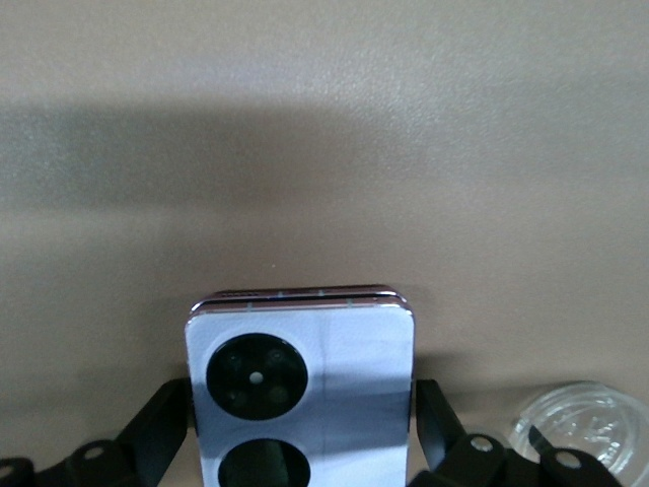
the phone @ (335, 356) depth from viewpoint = 12.8 cm
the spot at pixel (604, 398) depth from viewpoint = 15.4 cm
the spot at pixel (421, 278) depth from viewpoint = 13.7 cm
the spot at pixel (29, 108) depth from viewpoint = 11.4 cm
